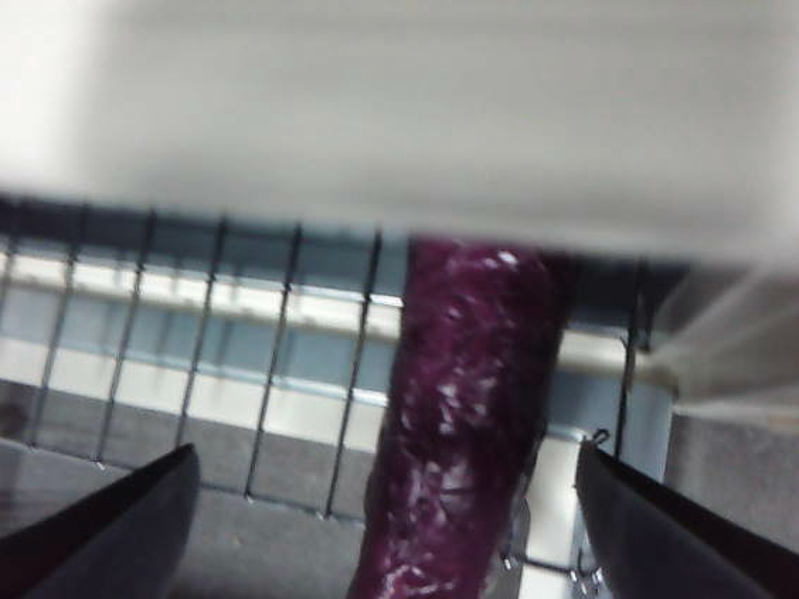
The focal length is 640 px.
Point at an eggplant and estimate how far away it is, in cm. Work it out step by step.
Location: (461, 452)
Opposite edges: (379, 440), (528, 468)
Apparent span = √((528 - 379)² + (468 - 440)²) = 152 px
True span ≈ 3.1 cm
Distance = focal length · true span / apparent span = 640 · 3.1 / 152 = 13.1 cm
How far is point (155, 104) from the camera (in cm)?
9.3
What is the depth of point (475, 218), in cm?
9.2
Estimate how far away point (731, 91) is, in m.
0.070
